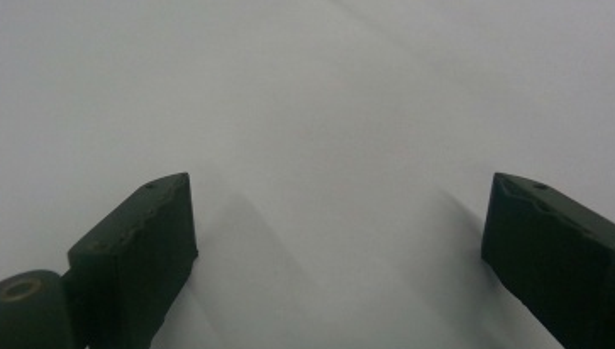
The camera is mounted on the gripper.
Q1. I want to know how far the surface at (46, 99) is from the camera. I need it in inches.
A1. Relative to the camera, the surface at (46, 99) sits at a depth of 5.0 inches.

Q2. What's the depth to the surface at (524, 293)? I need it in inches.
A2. The camera depth at the surface at (524, 293) is 3.0 inches.

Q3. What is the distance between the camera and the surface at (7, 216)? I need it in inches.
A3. The camera sees the surface at (7, 216) at a depth of 4.2 inches.

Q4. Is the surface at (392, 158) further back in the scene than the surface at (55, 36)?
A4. no

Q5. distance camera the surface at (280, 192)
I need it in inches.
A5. Measured from the camera, the surface at (280, 192) is 4.3 inches away.

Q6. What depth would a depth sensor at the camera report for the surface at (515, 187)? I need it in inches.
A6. From the viewpoint of this photo, the surface at (515, 187) is 3.2 inches away.

